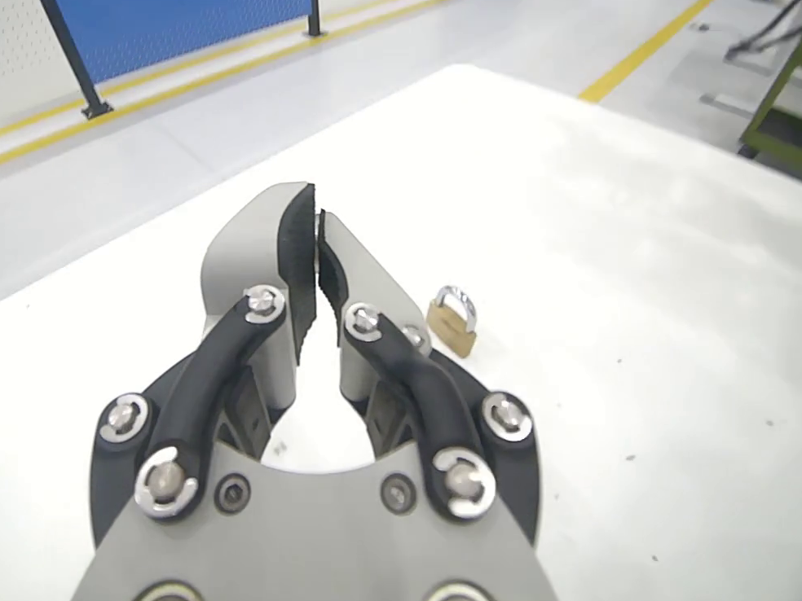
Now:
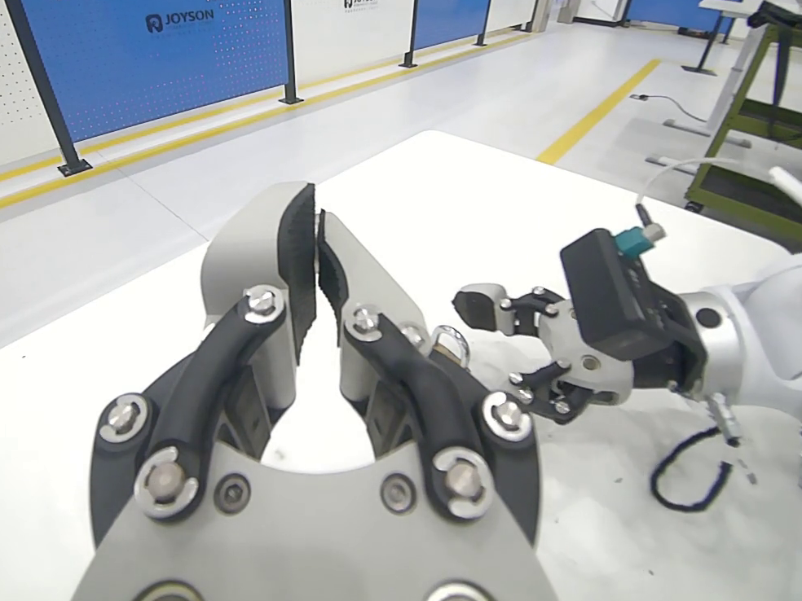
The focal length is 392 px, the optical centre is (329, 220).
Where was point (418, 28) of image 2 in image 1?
out of view
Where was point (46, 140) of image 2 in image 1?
[68, 82]
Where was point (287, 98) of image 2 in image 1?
[311, 31]
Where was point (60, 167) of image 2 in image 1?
[83, 110]
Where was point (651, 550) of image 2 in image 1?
[657, 531]
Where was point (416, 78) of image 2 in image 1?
[451, 5]
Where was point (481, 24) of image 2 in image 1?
out of view
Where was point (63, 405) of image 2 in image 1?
[67, 353]
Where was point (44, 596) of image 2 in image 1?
[44, 538]
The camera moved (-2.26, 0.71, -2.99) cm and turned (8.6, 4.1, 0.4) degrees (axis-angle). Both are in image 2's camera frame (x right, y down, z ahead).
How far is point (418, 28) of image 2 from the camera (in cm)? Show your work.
Match in image 1: out of view, so can't triangulate
Depth by eye ≈ 352.7 cm
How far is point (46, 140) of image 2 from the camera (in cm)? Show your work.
Match in image 1: (68, 82)
Lens distortion: small
Without the rotation = (68, 82) rotated by (-8.6, -4.1, -0.4) degrees = (37, 142)
Disparity in x = 37 − 46 = -9 px, too small to triangulate
Depth by eye ≈ 182.9 cm
